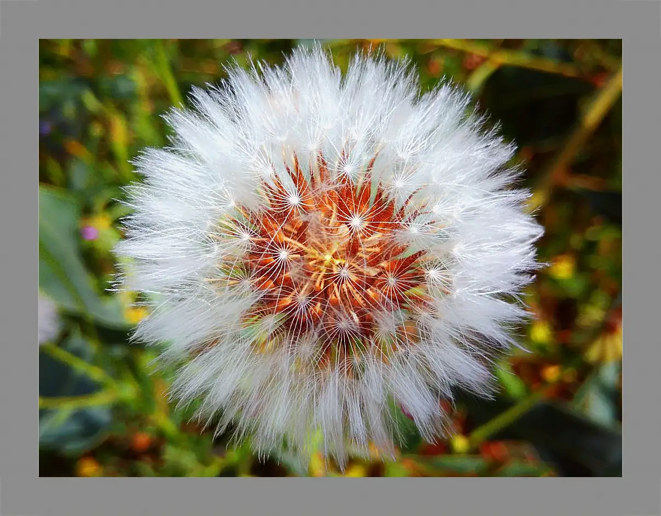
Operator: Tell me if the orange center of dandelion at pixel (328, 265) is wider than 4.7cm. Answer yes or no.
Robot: No.
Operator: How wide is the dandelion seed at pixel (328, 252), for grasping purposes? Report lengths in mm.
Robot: Around 45mm, I'd say.
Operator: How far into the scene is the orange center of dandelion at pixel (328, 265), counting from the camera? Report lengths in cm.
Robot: The camera is 8.5cm from the orange center of dandelion at pixel (328, 265).
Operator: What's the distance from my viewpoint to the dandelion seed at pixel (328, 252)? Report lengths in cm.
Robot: 8.5cm or so.
